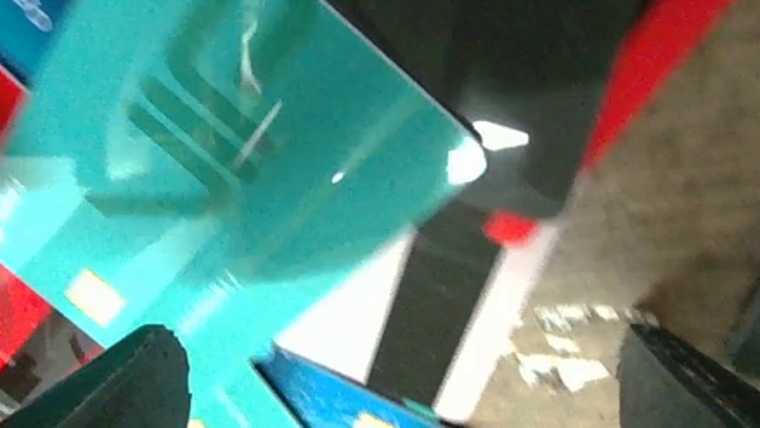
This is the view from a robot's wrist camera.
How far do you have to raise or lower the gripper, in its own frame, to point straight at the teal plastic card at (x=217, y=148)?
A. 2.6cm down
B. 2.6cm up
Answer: B
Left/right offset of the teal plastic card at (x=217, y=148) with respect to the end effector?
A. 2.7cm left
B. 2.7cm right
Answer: A
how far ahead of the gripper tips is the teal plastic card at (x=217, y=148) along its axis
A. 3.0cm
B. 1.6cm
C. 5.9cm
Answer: B
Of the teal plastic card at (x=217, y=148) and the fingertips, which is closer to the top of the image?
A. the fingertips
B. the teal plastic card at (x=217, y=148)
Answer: B
